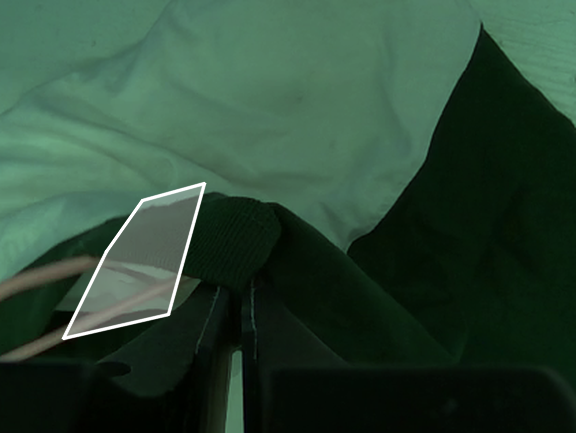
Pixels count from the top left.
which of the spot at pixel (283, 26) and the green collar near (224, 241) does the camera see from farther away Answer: The spot at pixel (283, 26)
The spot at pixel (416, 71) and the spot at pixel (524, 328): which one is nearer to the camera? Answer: The spot at pixel (416, 71)
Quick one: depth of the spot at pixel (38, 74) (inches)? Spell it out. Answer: Twelve inches
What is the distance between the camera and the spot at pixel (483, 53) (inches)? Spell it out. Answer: Nine inches
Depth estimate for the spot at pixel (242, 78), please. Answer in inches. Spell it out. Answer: Ten inches
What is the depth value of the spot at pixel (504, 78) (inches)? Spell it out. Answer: Ten inches
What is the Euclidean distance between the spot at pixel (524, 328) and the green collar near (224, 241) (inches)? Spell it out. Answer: Seven inches
